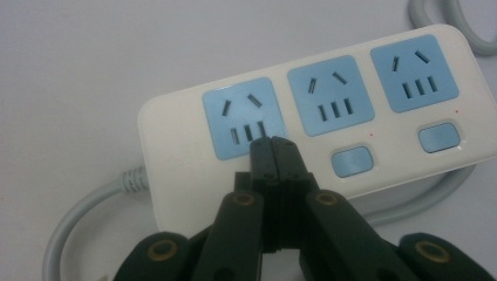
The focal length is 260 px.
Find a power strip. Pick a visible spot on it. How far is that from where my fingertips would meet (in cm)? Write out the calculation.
Where the fingertips would meet: pixel (268, 155), depth ≈ 11.2 cm
Power strip: pixel (328, 70), depth ≈ 12.2 cm
Ahead = object depth - fingertip depth = 12.2 - 11.2 = 1.0 cm
Right of the fingertips ≈ 3.0 cm
Down from the fingertips ≈ -4.0 cm
Straight-line distance = √(ahead² + right² + down²) = √(1.0² + 3.0² + (-4.0)²) = 5.1 cm
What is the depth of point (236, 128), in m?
0.12
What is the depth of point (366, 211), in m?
0.14
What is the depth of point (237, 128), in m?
0.12
